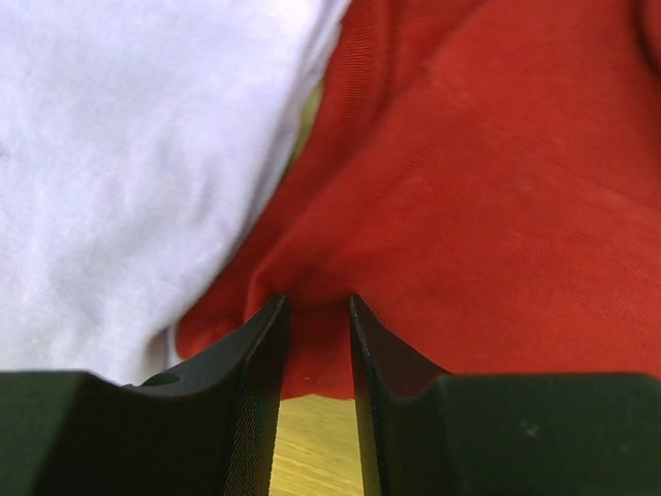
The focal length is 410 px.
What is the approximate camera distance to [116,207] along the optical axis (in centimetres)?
13.5

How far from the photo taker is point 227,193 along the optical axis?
133 mm

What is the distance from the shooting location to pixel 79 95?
129 mm

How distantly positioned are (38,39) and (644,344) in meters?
0.239

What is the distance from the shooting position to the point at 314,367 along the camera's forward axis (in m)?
0.157

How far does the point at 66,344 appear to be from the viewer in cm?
14.2

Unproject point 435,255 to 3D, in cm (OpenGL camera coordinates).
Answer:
(3.8, -0.1, -15.2)

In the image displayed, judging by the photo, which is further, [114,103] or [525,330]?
[525,330]

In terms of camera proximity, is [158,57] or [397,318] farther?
[397,318]

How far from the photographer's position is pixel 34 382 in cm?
3.3

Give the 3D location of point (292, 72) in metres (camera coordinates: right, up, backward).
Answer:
(-0.012, 0.053, -0.118)

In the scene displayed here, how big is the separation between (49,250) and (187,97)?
0.234 ft

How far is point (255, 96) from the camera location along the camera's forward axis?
0.400 feet

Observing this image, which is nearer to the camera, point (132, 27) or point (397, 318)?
point (132, 27)

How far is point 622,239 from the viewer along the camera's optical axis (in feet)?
0.487

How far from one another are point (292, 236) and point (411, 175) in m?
0.048

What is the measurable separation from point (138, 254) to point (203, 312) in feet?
0.101
